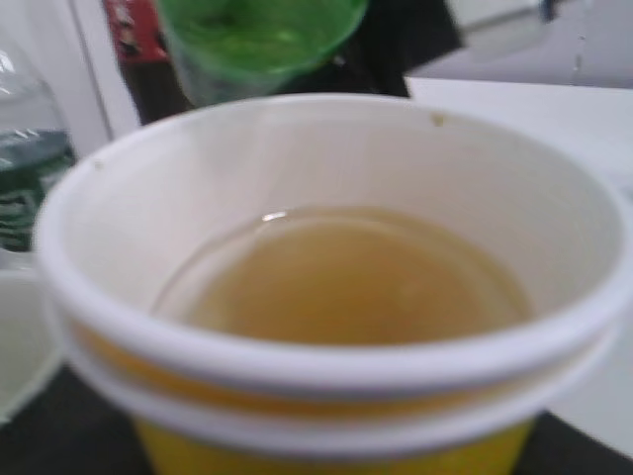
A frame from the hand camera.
| depth order the spot at pixel (25,243) vs the spot at pixel (571,415) - farther | the spot at pixel (25,243) |
| depth order the spot at pixel (511,70) vs the spot at pixel (84,44) - farther | the spot at pixel (511,70) |
| depth order the spot at pixel (629,99) vs the spot at pixel (36,90) - farther | the spot at pixel (629,99) |
| lens-to-spot at pixel (530,80) distance | 24.6 inches |
| Euclidean the spot at pixel (36,90)–the spot at pixel (25,243) | 3.6 inches |
| Euclidean distance the spot at pixel (530,80) to the spot at pixel (629,99) | 5.1 inches |
